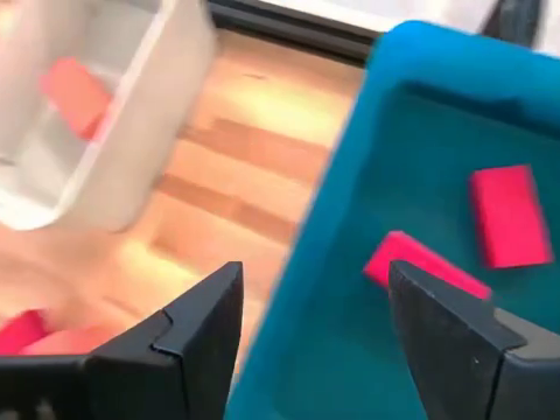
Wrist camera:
Work out how far point (181,263) is from the camera's viewpoint. A rough figure will do. Spell it out.
Two hundred seventy-seven millimetres
Given point (267,44) and point (376,329), return the one closer to the camera.
Point (376,329)
Under 590 millimetres from the camera, point (266,22)? (Y/N)
Y
which one is more distant point (194,112) or point (512,265)
Point (194,112)
What's the depth of point (362,335) in this frame? A rough figure will do. Spell it out.
Two hundred forty-four millimetres
Please determine how far apart point (267,44) and point (376,329) are. A rough figure will do. Spell it out.
Two hundred twenty-six millimetres
